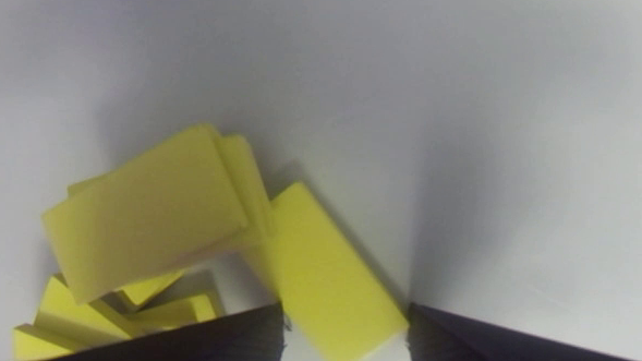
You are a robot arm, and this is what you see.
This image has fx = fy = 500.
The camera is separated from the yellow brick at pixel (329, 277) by 11.1 centimeters.
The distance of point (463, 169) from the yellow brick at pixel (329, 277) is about 3.9 centimeters.
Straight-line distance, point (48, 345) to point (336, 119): 8.8 centimeters.
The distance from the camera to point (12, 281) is 12.9 centimeters.
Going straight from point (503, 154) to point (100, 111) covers 10.2 centimeters.
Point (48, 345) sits 10.2 centimeters from the camera.
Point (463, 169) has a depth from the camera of 11.2 centimeters.
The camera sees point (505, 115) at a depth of 11.0 centimeters.
